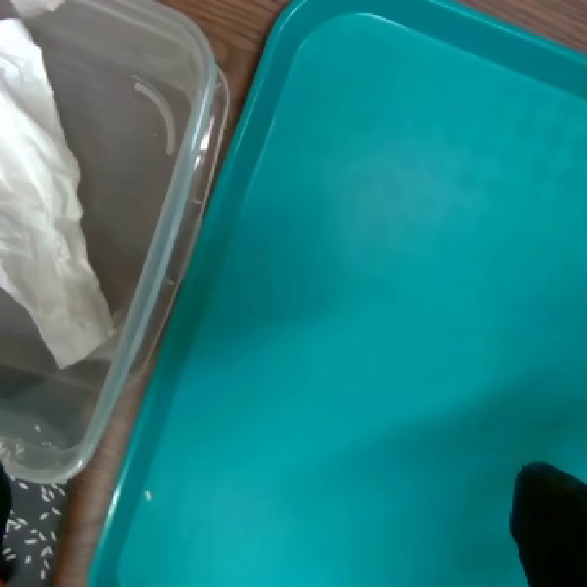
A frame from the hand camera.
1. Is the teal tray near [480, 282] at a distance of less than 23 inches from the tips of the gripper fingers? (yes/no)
yes
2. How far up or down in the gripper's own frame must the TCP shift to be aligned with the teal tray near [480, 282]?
2.1 inches down
